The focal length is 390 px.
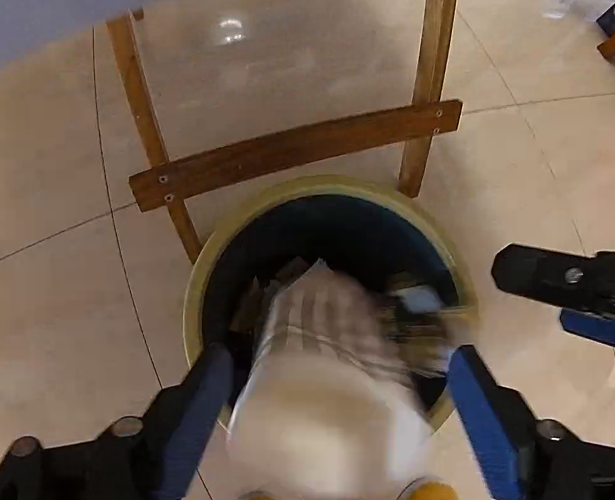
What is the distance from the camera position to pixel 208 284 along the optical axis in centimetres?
29.6

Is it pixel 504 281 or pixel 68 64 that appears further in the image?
pixel 68 64

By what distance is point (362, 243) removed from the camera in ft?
1.299

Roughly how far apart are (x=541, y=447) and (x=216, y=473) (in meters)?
0.517

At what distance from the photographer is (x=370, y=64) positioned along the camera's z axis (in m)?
0.656

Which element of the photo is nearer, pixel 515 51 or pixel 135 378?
pixel 135 378

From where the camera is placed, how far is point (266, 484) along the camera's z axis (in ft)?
1.540

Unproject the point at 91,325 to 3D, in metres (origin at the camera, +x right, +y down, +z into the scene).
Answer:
(-0.316, 0.108, 0.491)

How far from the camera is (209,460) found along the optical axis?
47.1cm

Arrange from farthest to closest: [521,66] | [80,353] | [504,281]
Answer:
[521,66] → [80,353] → [504,281]

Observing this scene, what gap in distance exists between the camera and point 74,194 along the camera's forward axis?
20.74 inches

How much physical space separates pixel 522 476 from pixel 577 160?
0.839 metres

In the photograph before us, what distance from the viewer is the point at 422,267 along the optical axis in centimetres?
34.8

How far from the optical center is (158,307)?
51.1 centimetres

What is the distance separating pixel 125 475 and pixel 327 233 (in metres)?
0.344

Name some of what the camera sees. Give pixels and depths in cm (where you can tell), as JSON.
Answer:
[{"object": "crossbar", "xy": [299, 148], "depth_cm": 42.0}, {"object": "grey checked paper cup", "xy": [330, 362]}]

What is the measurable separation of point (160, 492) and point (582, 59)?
3.899 ft

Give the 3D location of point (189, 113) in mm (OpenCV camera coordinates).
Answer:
(-197, -224, 587)
